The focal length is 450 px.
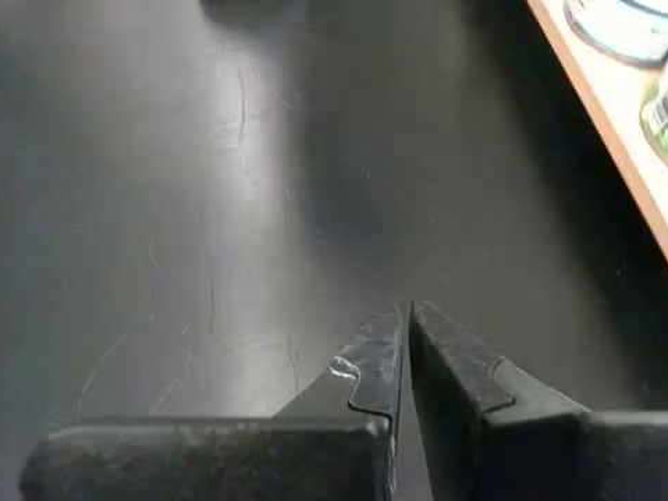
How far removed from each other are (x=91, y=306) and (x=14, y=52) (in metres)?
0.202

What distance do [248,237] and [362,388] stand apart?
0.191 meters

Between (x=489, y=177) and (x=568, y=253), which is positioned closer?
(x=568, y=253)

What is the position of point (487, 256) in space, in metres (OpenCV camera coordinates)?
(0.082, 0.003, 0.235)

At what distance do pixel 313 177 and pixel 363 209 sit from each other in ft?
0.117

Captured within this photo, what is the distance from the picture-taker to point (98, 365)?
22.2 centimetres

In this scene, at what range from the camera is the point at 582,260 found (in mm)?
231

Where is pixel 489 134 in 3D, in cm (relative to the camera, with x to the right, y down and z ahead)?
(9.5, -7.1, 26.9)

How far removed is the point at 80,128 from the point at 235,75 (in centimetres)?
9.9

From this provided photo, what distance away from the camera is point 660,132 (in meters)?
0.197

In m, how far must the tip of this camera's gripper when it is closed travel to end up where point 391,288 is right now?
0.123

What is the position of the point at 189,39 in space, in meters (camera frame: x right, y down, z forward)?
(-0.098, -0.144, 0.315)

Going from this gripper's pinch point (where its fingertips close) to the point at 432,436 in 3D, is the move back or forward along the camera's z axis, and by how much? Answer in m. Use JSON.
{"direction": "back", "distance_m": 0.026}

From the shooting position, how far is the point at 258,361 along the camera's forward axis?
21.9 centimetres

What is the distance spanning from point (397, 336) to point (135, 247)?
20.2 cm

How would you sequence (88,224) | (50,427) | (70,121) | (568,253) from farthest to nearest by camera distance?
(70,121), (88,224), (568,253), (50,427)

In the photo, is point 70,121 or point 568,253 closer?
point 568,253

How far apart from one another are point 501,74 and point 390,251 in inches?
5.92

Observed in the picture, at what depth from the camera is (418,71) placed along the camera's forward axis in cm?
29.3

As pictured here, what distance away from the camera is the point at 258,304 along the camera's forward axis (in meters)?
0.231

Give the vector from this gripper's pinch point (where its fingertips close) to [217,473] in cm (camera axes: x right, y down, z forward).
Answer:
(-2.8, 0.0, -7.1)

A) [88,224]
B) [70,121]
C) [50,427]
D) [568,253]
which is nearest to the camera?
[50,427]

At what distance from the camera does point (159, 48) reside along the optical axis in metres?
0.313

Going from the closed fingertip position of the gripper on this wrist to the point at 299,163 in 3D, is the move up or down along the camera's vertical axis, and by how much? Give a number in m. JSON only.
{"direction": "up", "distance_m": 0.068}

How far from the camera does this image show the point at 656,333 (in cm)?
21.3

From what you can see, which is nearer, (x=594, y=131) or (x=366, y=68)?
(x=594, y=131)

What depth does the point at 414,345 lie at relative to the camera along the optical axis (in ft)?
0.297
